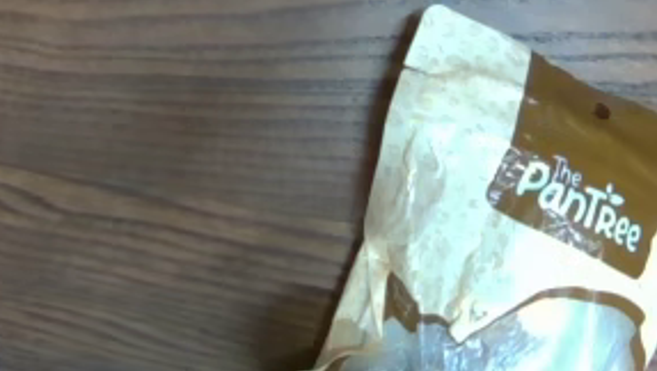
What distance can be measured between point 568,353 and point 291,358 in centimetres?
10.7

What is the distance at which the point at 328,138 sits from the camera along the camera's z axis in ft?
0.97

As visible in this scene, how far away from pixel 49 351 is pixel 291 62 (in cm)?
15.2

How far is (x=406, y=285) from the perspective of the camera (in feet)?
0.89

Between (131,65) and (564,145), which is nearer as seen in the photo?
(564,145)

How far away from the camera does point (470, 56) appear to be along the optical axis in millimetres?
268

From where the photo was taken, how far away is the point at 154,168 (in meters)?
0.30

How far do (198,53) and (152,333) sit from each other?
11.4 centimetres

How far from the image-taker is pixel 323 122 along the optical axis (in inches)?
11.66

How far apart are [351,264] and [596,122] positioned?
0.358ft

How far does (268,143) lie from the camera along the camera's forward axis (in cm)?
29.7

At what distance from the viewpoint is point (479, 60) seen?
268mm

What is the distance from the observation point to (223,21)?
29.2 centimetres

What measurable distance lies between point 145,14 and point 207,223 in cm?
8.7

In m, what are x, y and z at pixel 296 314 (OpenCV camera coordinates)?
(-0.013, 0.051, 0.306)

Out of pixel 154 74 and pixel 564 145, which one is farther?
pixel 154 74

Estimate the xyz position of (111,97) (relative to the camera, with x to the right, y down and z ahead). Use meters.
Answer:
(-0.087, -0.036, 0.296)

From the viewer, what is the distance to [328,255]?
30.3 cm

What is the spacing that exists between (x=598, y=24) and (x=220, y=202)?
167 millimetres

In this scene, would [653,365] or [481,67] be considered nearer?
[481,67]

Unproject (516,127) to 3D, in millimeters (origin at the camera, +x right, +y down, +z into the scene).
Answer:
(66, -21, 261)
